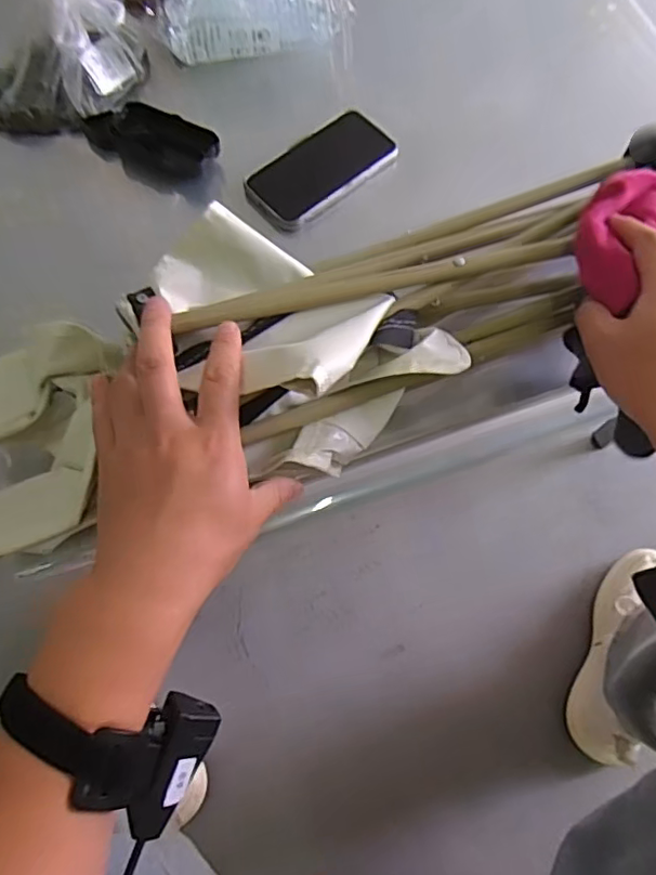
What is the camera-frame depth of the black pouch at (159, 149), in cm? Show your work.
Edge pixels: (88, 117), (208, 169)
True span parallel to the image plane ≈ 13.3 cm
Span in pixels = sqrt((208 - 88)^2 + (169 - 117)^2) = 131 px
Focal length ≈ 620 px
Distance = focal length * true span / span in pixels = 620 * 13.3 / 131 = 62.9 cm
